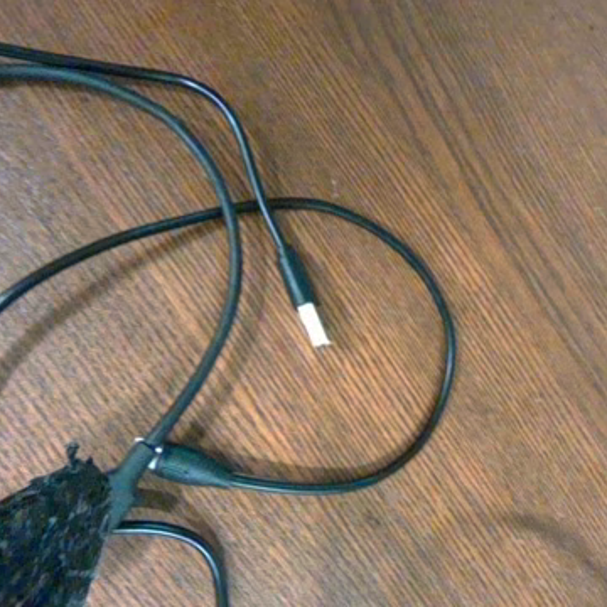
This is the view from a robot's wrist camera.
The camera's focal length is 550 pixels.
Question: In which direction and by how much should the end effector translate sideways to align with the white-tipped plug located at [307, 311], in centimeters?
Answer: Left: 2.1 cm.

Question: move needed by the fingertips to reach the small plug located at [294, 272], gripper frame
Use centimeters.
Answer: Left: 2.6 cm, up: 0.6 cm, forward: 8.7 cm.

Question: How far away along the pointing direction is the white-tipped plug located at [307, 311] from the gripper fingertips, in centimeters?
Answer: 8.1 cm.

